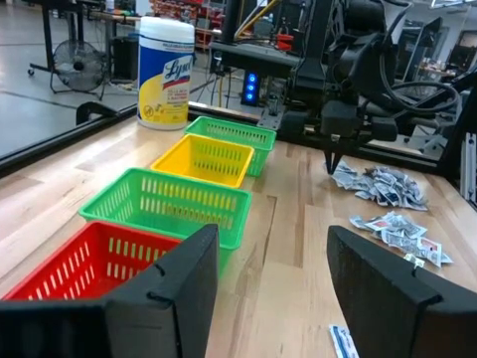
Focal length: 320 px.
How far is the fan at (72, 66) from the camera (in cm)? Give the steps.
Actual size ≈ 49.3 cm
Opposite edges: (55, 66), (103, 66)
Size in pixels = 103 − 55 = 48 px
Distance = focal length × actual size / size in pixels = 320 × 49.3 / 48 = 328.7 cm
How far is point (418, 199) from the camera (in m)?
0.51
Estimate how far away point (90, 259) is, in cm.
27.3
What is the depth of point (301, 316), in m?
0.27
